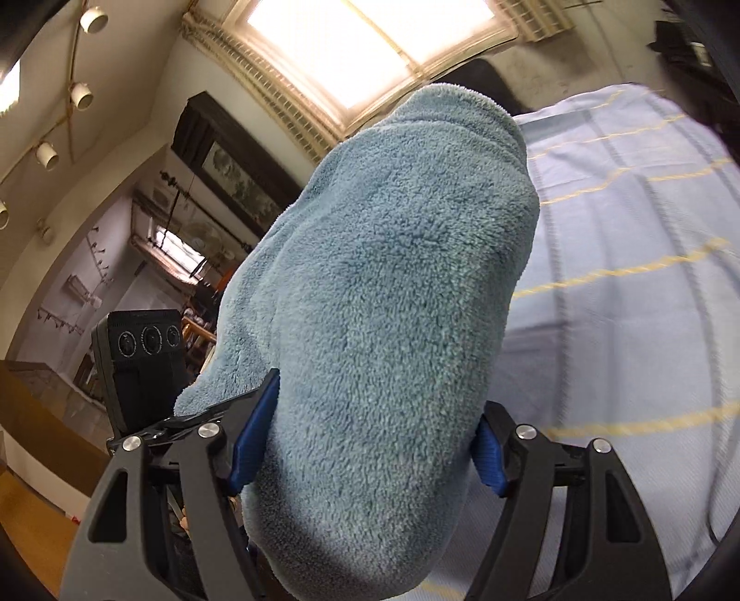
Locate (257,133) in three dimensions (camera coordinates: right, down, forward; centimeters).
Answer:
(-73.1, -113.8, 156.7)

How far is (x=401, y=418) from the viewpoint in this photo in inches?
3.09

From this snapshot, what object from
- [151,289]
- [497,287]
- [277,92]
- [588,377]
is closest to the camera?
[497,287]

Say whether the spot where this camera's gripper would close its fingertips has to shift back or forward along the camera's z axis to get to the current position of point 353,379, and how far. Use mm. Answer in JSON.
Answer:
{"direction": "back", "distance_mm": 44}

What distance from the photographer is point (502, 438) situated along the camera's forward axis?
7.5 cm

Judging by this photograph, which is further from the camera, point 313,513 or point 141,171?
point 141,171

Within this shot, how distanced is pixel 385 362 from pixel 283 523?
0.069 metres

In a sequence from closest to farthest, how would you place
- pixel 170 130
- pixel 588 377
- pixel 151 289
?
pixel 588 377 < pixel 170 130 < pixel 151 289

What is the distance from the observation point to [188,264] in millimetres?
3298

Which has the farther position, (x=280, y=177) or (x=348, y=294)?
(x=280, y=177)

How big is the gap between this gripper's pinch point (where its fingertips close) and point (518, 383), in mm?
177

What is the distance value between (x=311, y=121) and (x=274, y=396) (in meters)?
1.555

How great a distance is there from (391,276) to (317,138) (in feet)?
5.102

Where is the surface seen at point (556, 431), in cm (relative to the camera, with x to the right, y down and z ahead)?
(15.4, 10.4, 17.7)

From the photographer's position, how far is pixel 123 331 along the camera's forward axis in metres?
0.128

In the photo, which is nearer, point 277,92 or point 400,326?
point 400,326

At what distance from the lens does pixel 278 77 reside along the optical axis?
1.118 meters

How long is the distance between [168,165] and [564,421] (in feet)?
9.363

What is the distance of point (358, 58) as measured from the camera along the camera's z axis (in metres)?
1.089

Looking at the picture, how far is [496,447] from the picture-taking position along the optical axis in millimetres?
72

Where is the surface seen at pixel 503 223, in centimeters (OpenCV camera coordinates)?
(5.3, -3.1, 9.8)

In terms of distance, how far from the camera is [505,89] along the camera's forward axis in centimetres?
91.8

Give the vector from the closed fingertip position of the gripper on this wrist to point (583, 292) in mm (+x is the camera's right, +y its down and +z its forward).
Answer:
(218, -47, 98)

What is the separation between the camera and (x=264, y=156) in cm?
165.0

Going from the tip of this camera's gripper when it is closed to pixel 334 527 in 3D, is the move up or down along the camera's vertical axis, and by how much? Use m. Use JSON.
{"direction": "down", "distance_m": 0.035}

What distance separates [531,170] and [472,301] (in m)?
0.463

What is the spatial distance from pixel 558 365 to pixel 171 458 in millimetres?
275
